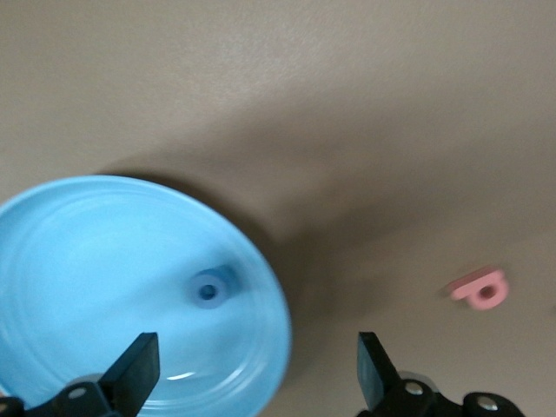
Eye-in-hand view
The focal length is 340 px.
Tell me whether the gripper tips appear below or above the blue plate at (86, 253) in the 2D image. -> below
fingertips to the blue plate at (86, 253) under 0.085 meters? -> no
